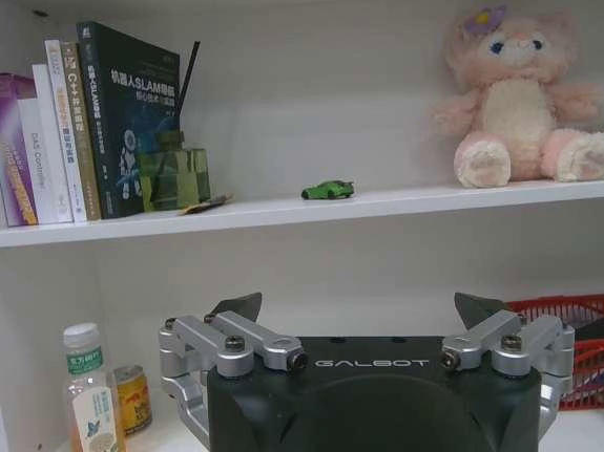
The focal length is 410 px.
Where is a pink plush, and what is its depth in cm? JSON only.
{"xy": [507, 61], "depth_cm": 60.1}
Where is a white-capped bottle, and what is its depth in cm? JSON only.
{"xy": [91, 399], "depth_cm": 53.8}
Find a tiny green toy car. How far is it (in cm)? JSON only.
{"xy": [334, 189], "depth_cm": 55.9}
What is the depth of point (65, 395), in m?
0.539
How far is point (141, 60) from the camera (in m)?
0.617
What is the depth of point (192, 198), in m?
0.612
